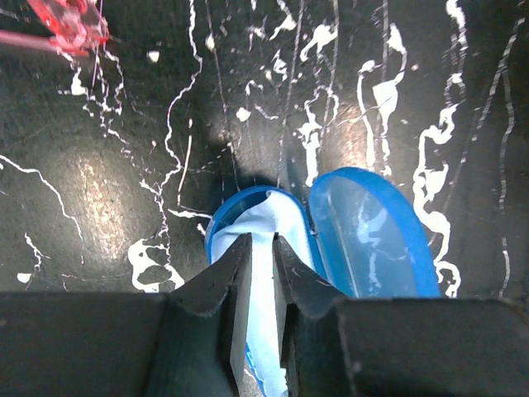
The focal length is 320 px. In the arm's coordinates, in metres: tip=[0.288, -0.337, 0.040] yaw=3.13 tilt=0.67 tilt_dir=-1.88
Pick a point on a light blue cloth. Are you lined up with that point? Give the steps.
Light blue cloth: at (278, 214)
Spot straight below the gripper: (254, 231)
Offset right in the image ≈ 0.012 m
Offset up in the image ≈ 0.008 m
Image right, in the arm's axes = (cos(yaw), sin(yaw)) = (cos(3.13), sin(3.13)) = (-1.000, 0.012)
Image up, in the arm's axes = (-sin(yaw), cos(yaw)) = (-0.012, -1.000)
Move = offset right × image right + offset up × image up = 0.012 × (-1.000, 0.012) + 0.008 × (-0.012, -1.000) = (-0.012, -0.008) m
Goal = tip + move = (0.288, -0.337) + (-0.012, -0.008) = (0.276, -0.345) m
Distance to move = √((-0.012)² + (-0.008)²) = 0.014 m
Lined up (within 0.02 m)? 0.014 < 0.02, so yes
